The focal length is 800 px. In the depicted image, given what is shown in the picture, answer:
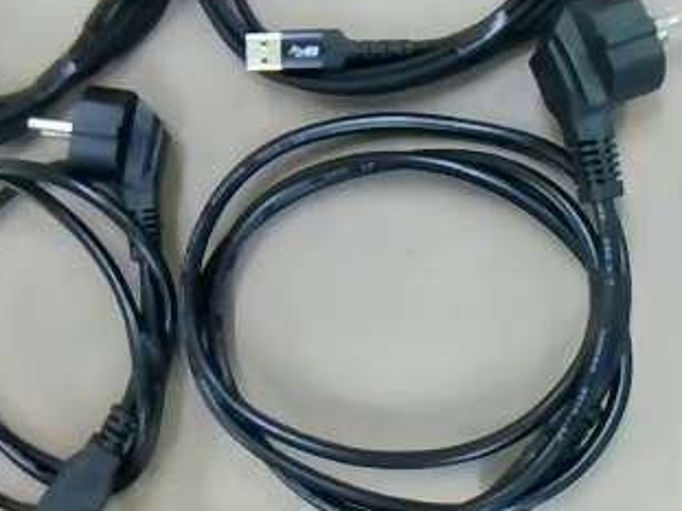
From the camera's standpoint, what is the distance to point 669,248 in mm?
256

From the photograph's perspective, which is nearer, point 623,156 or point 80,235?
point 623,156

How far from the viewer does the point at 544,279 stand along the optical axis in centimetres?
26.9

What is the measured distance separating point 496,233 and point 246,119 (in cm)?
10.3

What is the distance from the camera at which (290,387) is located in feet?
0.982

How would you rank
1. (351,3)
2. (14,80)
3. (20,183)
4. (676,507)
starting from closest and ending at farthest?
(676,507)
(351,3)
(20,183)
(14,80)

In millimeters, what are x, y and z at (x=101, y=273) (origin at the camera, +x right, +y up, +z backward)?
(-100, -5, -322)

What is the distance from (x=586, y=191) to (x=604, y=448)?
0.310 feet

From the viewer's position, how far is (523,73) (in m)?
0.268

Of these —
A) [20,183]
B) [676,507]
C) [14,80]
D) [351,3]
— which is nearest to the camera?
[676,507]

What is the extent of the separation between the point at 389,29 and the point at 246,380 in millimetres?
142

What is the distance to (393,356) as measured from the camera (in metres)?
0.287

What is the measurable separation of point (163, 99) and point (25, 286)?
104 mm

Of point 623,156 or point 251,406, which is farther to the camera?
point 251,406

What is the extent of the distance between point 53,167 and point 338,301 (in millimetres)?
123

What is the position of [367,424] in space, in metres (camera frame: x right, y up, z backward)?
(0.009, -0.062, -0.291)

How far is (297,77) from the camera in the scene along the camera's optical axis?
0.277 meters

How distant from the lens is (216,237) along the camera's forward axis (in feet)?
1.001

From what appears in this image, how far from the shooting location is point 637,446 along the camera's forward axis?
0.858 feet

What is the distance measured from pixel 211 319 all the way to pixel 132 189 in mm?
57

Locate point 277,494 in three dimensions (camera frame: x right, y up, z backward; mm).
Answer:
(-26, -93, -304)

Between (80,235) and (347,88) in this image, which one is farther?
(80,235)

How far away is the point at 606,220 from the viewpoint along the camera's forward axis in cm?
23.8
